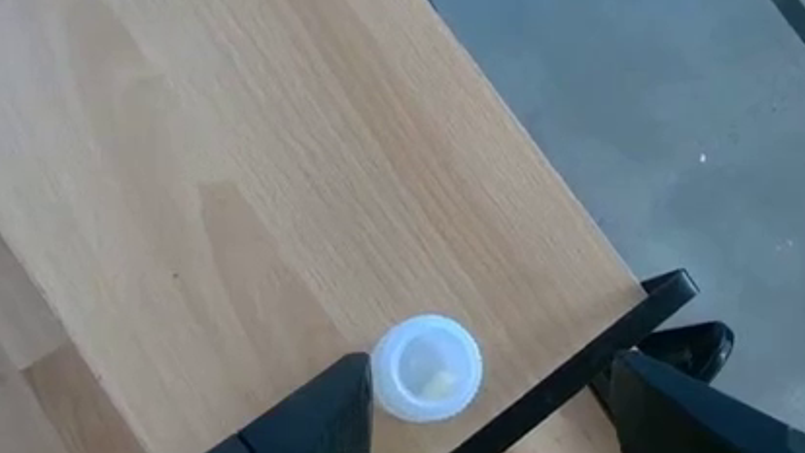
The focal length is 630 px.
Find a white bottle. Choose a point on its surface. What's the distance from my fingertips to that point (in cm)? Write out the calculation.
Where the fingertips would meet: pixel (503, 376), depth ≈ 10.9 cm
White bottle: pixel (428, 368), depth ≈ 18.2 cm
Ahead = object depth − fingertip depth = 18.2 − 10.9 = 7.3 cm
Right of the fingertips ≈ -1.4 cm
Down from the fingertips ≈ 1.0 cm
Total distance = √(ahead² + right² + down²) = √(7.3² + (-1.4)² + 1.0²) = 7.5 cm
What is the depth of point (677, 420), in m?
0.082
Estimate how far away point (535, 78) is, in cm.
143.3
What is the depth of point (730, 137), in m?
1.491
